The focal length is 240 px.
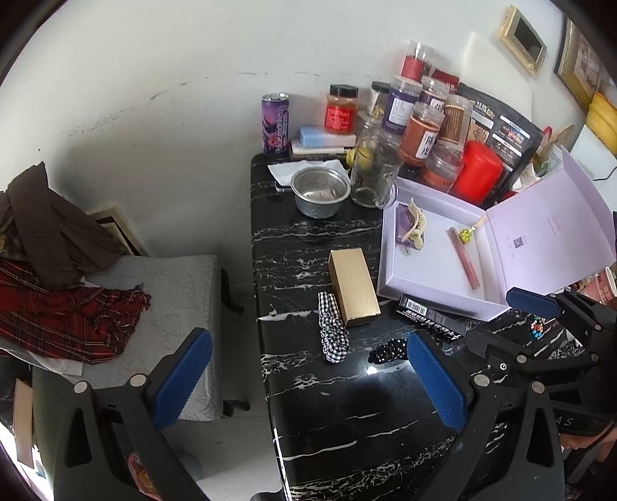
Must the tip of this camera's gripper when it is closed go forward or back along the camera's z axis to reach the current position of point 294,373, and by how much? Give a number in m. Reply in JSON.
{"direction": "forward", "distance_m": 0.135}

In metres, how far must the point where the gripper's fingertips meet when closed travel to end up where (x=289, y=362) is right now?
0.170

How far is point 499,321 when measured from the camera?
12.31 inches

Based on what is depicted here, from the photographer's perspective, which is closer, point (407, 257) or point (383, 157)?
point (407, 257)

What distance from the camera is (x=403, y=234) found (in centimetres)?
37.1

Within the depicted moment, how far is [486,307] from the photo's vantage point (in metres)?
0.281

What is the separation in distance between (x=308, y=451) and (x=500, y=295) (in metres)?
0.371

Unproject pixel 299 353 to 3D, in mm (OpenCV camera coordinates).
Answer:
(-10, 115, 279)

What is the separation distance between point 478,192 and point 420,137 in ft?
0.636

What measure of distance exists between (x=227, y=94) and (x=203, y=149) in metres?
0.150

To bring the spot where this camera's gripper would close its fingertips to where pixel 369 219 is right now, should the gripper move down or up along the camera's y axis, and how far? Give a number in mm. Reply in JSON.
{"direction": "up", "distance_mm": 109}

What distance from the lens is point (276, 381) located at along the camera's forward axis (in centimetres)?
25.8

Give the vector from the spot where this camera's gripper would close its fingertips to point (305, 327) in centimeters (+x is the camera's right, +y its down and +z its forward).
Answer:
(-0.2, 5.1, 16.8)

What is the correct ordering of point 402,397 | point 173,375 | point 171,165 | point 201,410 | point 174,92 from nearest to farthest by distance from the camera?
point 173,375
point 402,397
point 174,92
point 201,410
point 171,165

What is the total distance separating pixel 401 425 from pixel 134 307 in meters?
0.692

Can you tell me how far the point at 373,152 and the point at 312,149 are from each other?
0.128m

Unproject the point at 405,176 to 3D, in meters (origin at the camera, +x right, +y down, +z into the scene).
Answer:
(0.184, -0.159, 0.400)

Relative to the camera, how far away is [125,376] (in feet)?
1.408

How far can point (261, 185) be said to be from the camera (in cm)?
43.8

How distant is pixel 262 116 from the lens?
0.413m

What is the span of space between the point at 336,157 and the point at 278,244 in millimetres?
260

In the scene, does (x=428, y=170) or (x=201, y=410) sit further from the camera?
(x=201, y=410)

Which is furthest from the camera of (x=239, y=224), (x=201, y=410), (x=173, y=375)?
(x=239, y=224)

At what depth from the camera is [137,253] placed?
68.5cm

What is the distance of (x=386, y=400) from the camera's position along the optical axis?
0.249 metres

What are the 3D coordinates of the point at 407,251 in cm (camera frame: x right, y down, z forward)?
(16.7, -1.6, 37.2)

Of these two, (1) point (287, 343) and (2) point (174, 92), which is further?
(2) point (174, 92)
